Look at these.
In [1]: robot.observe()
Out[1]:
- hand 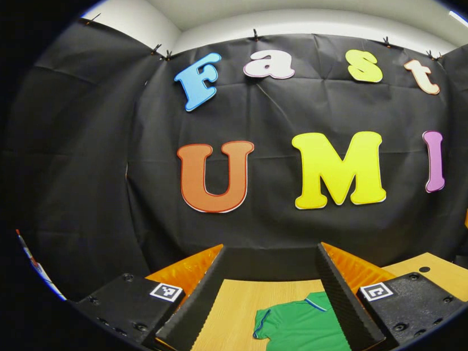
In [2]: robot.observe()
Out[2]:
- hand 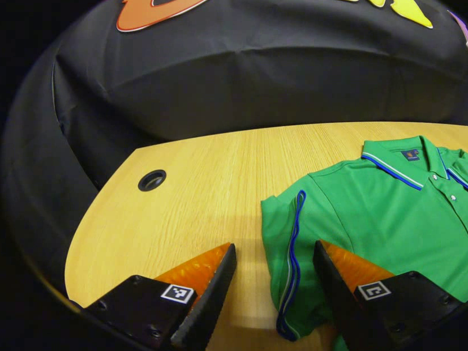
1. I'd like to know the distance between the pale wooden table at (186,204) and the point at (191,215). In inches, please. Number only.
0.8
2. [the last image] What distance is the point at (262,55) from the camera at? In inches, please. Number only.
10.0
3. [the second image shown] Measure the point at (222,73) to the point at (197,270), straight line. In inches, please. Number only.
13.3
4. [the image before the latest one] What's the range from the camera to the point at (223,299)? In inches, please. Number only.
18.8
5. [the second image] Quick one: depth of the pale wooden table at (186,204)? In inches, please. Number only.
8.0
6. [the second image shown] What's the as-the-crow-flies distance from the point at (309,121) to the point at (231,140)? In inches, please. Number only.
6.5
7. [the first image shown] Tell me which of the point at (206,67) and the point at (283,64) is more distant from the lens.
point at (206,67)
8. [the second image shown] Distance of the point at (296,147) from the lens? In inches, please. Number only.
10.3
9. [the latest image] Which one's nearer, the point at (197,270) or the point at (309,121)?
point at (197,270)
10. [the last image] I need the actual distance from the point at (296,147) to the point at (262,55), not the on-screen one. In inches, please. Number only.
8.0
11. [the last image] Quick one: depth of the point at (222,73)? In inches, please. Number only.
11.4
